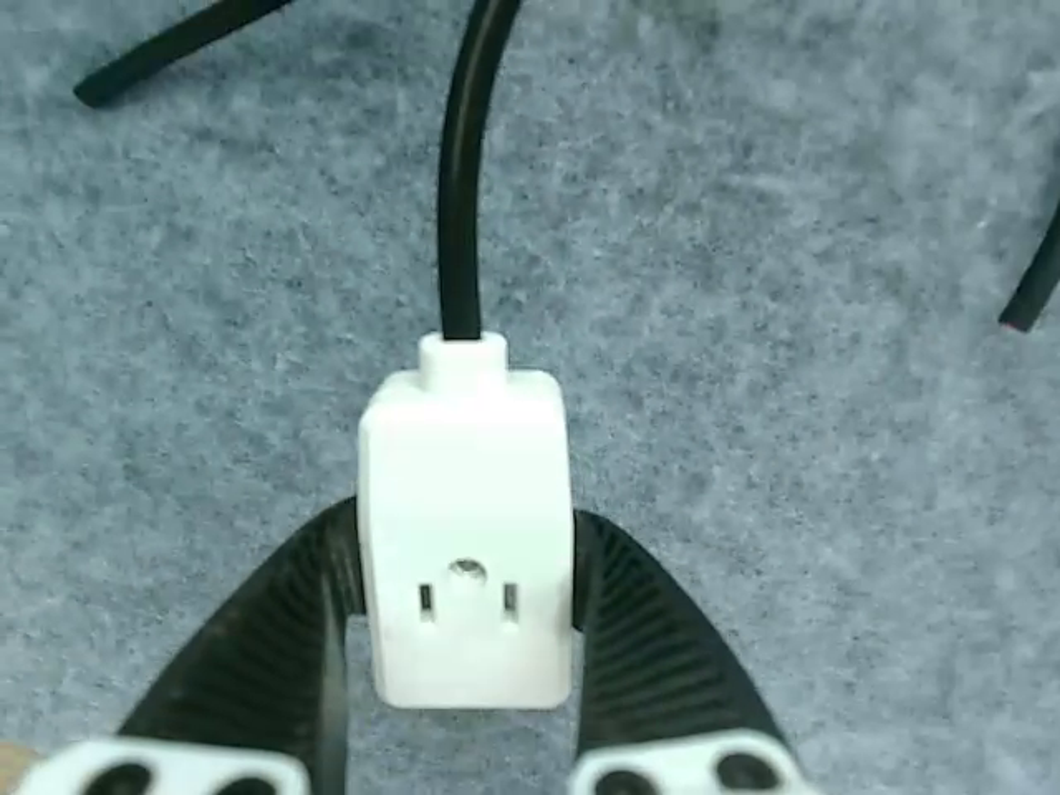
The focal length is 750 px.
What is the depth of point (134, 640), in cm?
19.0
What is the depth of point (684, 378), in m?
0.159
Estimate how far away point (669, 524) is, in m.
0.168
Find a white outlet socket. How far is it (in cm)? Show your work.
Location: (464, 497)
Edges: (466, 342), (466, 708)
Span in pixels = 708 - 342 = 366 px
True span ~ 5.8 cm
Distance = focal length * true span / span in pixels = 750 * 5.8 / 366 = 11.9 cm
